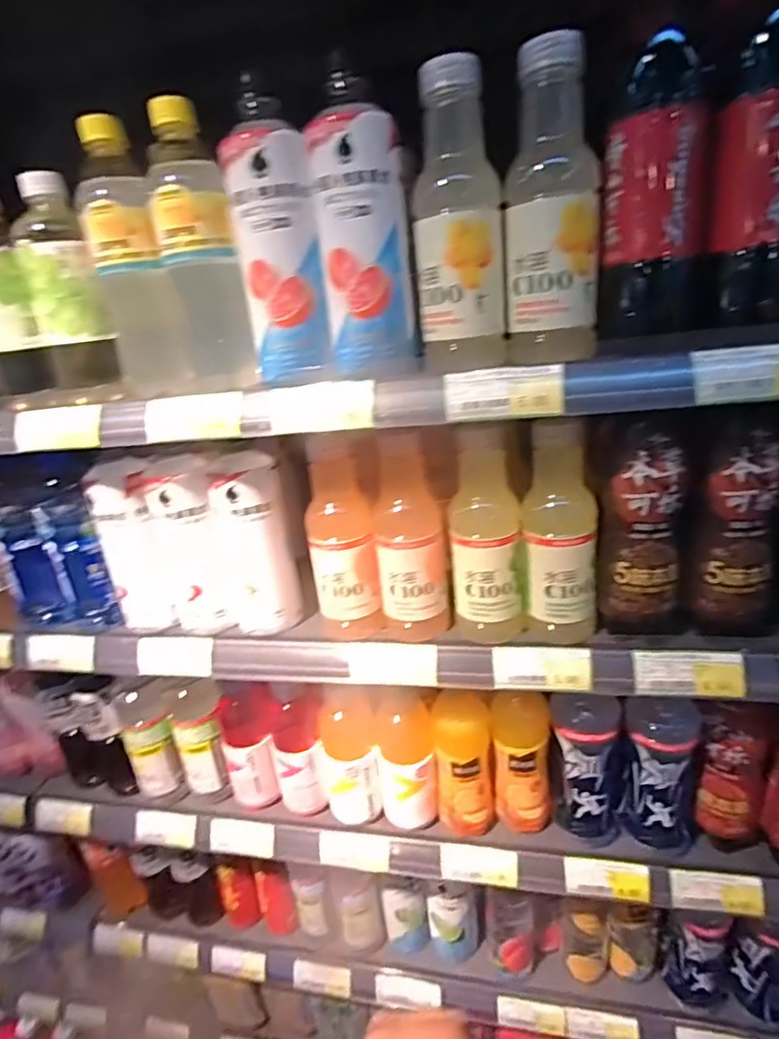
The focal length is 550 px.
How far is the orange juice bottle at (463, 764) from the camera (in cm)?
62.0
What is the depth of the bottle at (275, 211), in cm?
42.1
